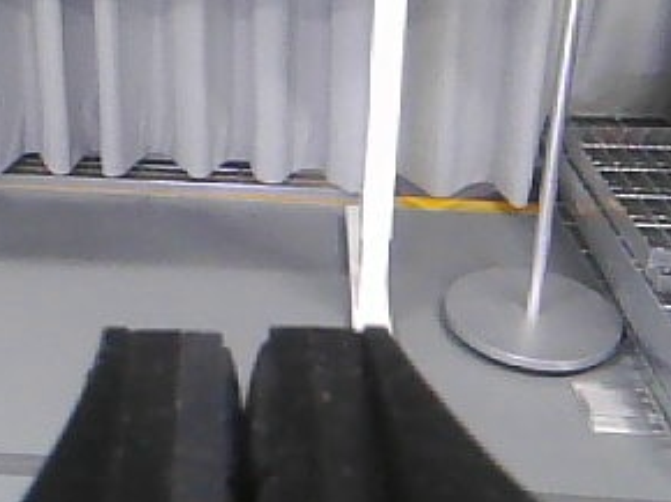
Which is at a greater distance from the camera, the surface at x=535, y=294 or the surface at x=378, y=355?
the surface at x=535, y=294
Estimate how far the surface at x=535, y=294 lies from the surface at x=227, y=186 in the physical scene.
68 cm
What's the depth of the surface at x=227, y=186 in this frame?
224 cm
